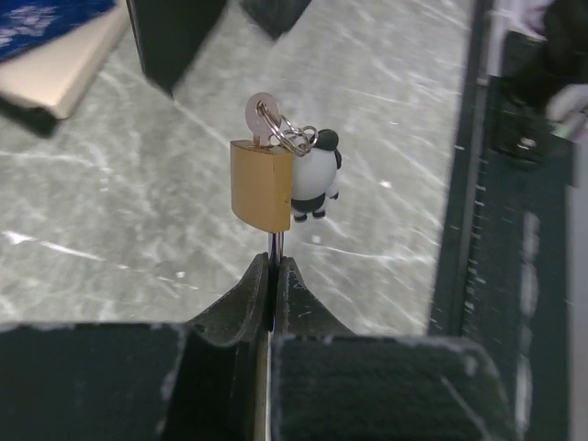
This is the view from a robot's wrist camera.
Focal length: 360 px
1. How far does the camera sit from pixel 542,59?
0.410 meters
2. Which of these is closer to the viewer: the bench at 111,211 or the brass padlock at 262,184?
the brass padlock
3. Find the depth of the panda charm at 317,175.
0.133 meters
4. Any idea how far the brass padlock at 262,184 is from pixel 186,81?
0.365 meters
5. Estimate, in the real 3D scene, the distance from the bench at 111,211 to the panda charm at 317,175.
0.302 meters
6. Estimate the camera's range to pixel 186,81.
0.421 meters
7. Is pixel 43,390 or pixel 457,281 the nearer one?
pixel 43,390
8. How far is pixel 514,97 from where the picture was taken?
0.458 meters
